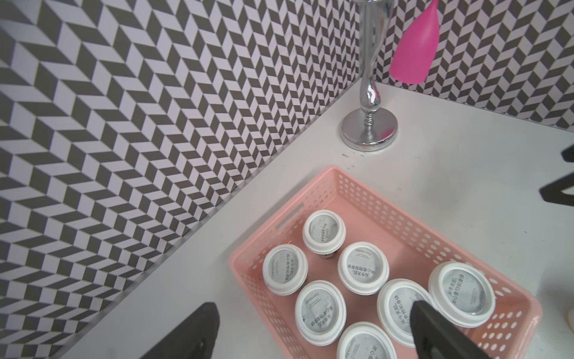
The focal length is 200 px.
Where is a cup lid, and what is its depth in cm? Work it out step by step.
Position in the image: (320, 307)
Edge pixels: (294, 313), (346, 313)
Apparent size = 346 - 294 = 52 px
Physical size ~ 6.9 cm
Distance = focal length * physical size / apparent size = 200 * 6.9 / 52 = 26.5 cm
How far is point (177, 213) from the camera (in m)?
0.457
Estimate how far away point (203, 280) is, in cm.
40.7
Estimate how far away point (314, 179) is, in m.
0.388
